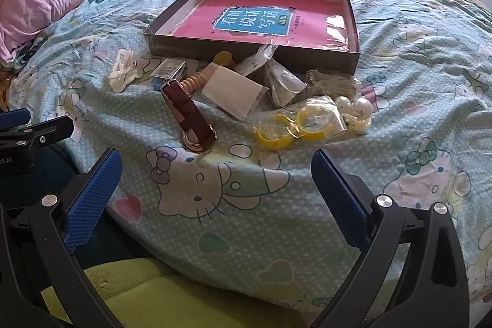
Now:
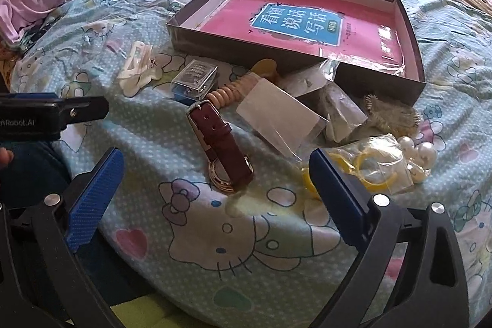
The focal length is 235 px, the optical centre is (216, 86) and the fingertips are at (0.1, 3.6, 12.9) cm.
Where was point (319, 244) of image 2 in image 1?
[272, 181]
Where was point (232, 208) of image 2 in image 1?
[201, 161]
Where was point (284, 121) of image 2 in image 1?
[238, 95]
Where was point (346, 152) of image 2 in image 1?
[288, 111]
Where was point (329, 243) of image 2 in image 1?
[280, 181]
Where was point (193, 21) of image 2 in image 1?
[165, 29]
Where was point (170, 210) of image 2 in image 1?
[157, 172]
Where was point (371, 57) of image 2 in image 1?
[317, 41]
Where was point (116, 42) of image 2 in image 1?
[102, 53]
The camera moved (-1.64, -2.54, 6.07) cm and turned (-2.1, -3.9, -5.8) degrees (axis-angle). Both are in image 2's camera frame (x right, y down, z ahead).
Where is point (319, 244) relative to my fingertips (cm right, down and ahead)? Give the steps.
In image 1: (272, 181)
Lens distortion: too large to triangulate
Depth ~ 11.5 cm
Right of the camera ~ 6.6 cm
Down from the camera ~ 10.2 cm
Offset = (right, down, depth) - fingertips = (6.6, 10.2, 11.5) - (0.1, 3.6, 12.9) = (6.5, 6.6, -1.4) cm
Is that point where the fingertips would close? no
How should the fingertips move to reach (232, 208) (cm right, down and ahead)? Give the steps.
In image 1: (201, 161)
Lens distortion: too large to triangulate
Depth ~ 14.6 cm
Right of the camera ~ 1.1 cm
Down from the camera ~ 8.5 cm
Offset = (right, down, depth) - fingertips = (1.1, 8.5, 14.6) - (0.1, 3.6, 12.9) = (1.0, 4.9, 1.7) cm
Is that point where the fingertips would close? no
